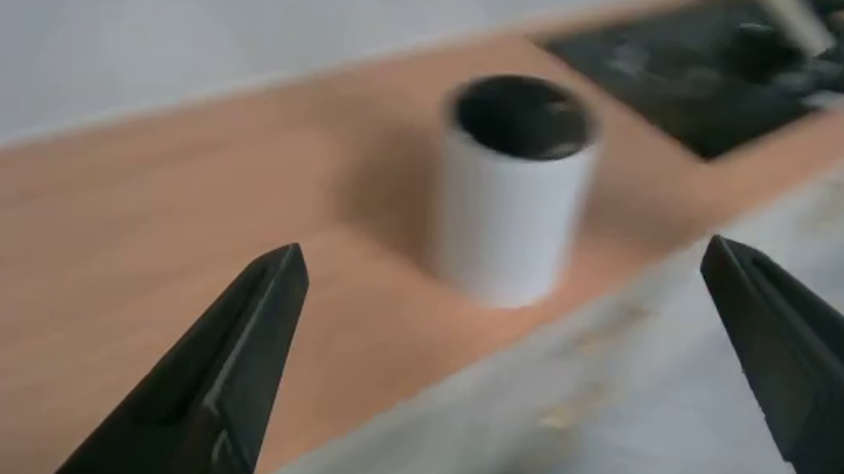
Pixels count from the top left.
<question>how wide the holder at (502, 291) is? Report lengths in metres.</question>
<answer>About 0.130 m, judging by the image.</answer>
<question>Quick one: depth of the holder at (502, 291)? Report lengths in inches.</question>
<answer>The depth is 22.2 in.</answer>
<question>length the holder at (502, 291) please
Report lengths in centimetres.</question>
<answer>My estimate is 23.3 cm.</answer>
